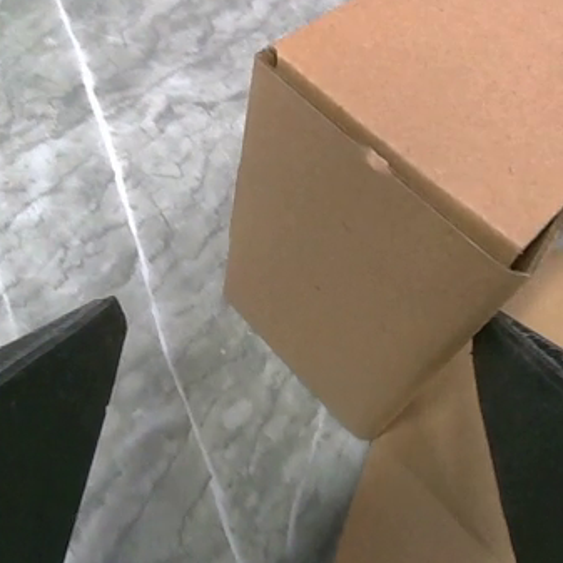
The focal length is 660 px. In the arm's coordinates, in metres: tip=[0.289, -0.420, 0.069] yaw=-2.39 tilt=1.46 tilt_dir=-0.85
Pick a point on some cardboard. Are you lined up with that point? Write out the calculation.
Cardboard: pixel (425, 540)
Where the gripper would land if lowered straight down: (263, 394)
Offset right in the picture: about 0.046 m
Offset up in the picture: about -0.037 m
Picture right, in the arm's axes = (cos(yaw), sin(yaw)) = (cos(-2.39), sin(-2.39)) = (-0.731, -0.683)
Picture up, in the arm's axes = (-sin(yaw), cos(yaw)) = (0.683, -0.731)
Move = offset right * picture right + offset up * picture up = 0.046 * (-0.731, -0.683) + (-0.037) * (0.683, -0.731) = (-0.059, -0.004) m
New position = tip + move = (0.289, -0.420) + (-0.059, -0.004) = (0.230, -0.424) m
Length of the move = sqrt((-0.059)^2 + (-0.004)^2) = 0.059 m
Lined up (within 0.02 m)? 0.059 >= 0.02, so no
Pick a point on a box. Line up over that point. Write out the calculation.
Box: pixel (431, 122)
Where the gripper would land if lowered straight down: (263, 394)
Offset right in the picture: about 0.014 m
Offset up in the picture: about 0.015 m
Picture right, in the arm's axes = (cos(yaw), sin(yaw)) = (cos(-2.39), sin(-2.39)) = (-0.731, -0.683)
Picture up, in the arm's axes = (-sin(yaw), cos(yaw)) = (0.683, -0.731)
Move = offset right * picture right + offset up * picture up = 0.014 * (-0.731, -0.683) + 0.015 * (0.683, -0.731) = (0.000, -0.021) m
New position = tip + move = (0.289, -0.420) + (0.000, -0.021) = (0.289, -0.441) m
Length of the move = sqrt(0.000^2 + (-0.021)^2) = 0.021 m
Lined up before moving (within 0.02 m)? 0.021 >= 0.02, so no
